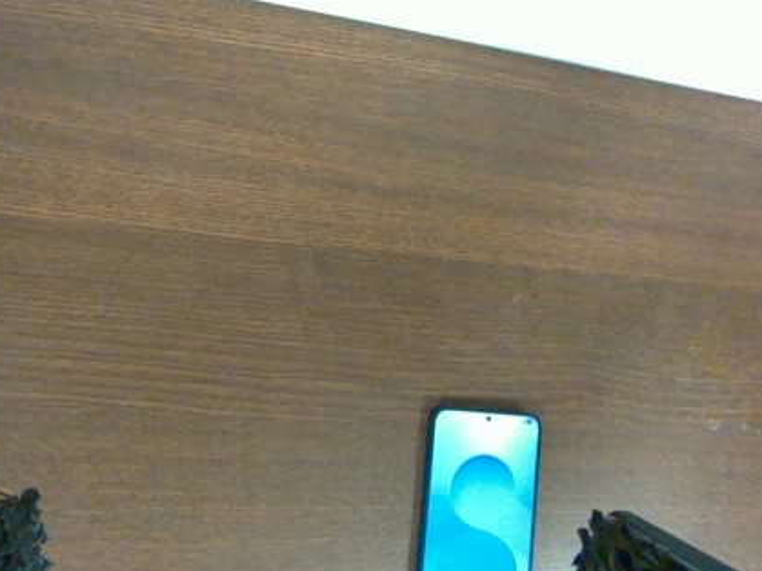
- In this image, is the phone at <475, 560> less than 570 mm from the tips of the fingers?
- yes
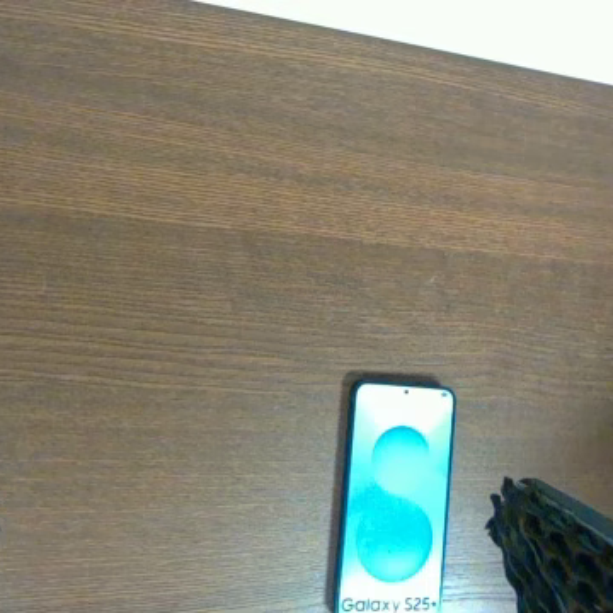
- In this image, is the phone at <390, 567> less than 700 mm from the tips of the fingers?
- yes
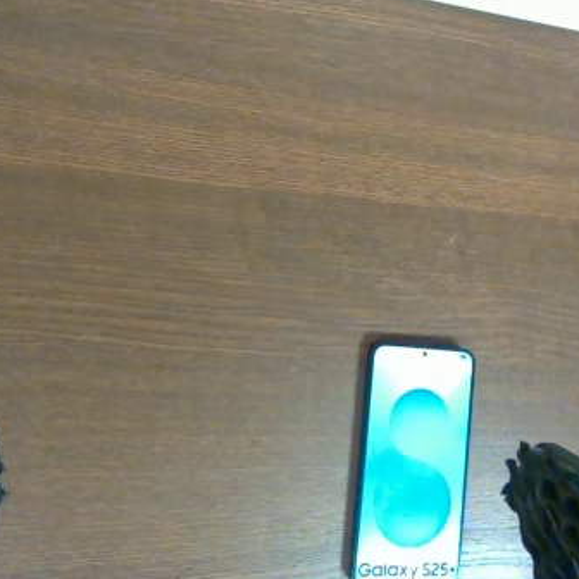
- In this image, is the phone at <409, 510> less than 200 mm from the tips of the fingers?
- no
